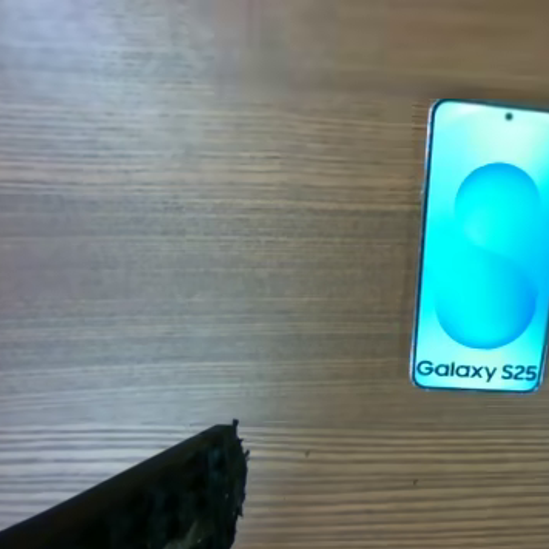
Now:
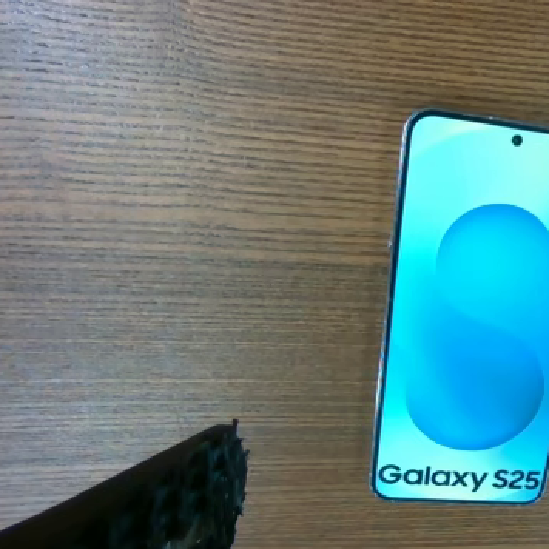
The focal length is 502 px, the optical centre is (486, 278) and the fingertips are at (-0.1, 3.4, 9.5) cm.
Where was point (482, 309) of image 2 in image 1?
[489, 242]
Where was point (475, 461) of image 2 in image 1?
[488, 358]
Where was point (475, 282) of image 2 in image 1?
[483, 222]
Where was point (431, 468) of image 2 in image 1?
[455, 363]
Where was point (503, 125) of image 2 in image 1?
[498, 106]
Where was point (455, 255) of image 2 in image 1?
[468, 202]
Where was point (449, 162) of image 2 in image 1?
[461, 135]
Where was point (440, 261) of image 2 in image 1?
[457, 207]
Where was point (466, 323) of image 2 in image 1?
[478, 252]
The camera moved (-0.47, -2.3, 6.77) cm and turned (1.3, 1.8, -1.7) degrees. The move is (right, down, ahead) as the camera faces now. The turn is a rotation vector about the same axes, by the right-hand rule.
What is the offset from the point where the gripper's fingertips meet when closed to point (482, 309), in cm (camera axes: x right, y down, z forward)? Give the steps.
Same point in image 1: (489, 242)
Lens distortion: small
Corrected for the turn = (489, 242) rotated by (-1.3, -1.8, 1.7) degrees = (474, 253)
Disparity in y = 253 - 309 = -56 px
Pixels from centre = 253 - 278 = -25 px
Depth = (focal length * move down - pixels from centre * move ahead) / disparity = (502 * (-2.3) - (-25) * 6.77) / (-56) = (-1154.6 - (-169.25)) / (-56) = -985.35 / (-56) = 17.6 cm
Right of the camera = (x - centre x) * depth / focal length = (482 - 486) * 17.6 / 502 = -0.1 cm
Down from the camera = (y - centre y) * depth / focal length = (309 - 278) * 17.6 / 502 = 1.1 cm
Offset = (right, down, depth) - fingertips = (-0.1, 1.1, 17.6) - (-0.1, 3.4, 9.5) = (0.0, -2.3, 8.1) cm
Would closing now pinch that exact spot? no
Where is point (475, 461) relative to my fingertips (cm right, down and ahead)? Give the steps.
Same point in image 1: (488, 358)
Lens distortion: small
Corrected for the turn = (488, 358) rotated by (-1.3, -1.8, 1.7) degrees = (470, 370)
Disparity in y = 370 - 461 = -91 px
Pixels from centre = 370 - 278 = 92 px
Depth = (focal length * move down - pixels from centre * move ahead) / disparity = (502 * (-2.3) - 92 * 6.77) / (-91) = (-1154.6 - 622.84) / (-91) = -1777.44 / (-91) = 19.5 cm
Right of the camera = (x - centre x) * depth / focal length = (475 - 486) * 19.5 / 502 = -0.4 cm
Down from the camera = (y - centre y) * depth / focal length = (461 - 278) * 19.5 / 502 = 7.1 cm
Offset = (right, down, depth) - fingertips = (-0.4, 7.1, 19.5) - (-0.1, 3.4, 9.5) = (-0.3, 3.7, 10.0) cm
Would closing now pinch that exact spot? no
